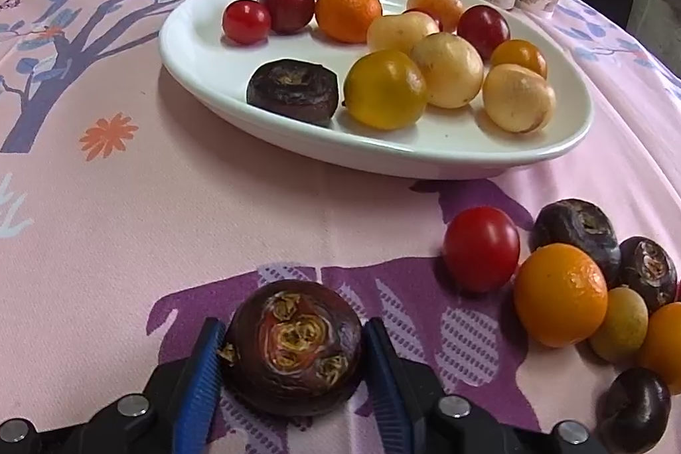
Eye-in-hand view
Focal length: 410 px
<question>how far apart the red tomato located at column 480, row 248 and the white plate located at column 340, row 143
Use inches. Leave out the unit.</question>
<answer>2.3</answer>
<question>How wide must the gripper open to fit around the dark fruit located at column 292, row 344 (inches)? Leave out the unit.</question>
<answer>1.5</answer>
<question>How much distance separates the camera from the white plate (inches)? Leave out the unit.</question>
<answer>5.3</answer>
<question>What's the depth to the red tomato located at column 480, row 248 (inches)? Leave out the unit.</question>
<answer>5.0</answer>
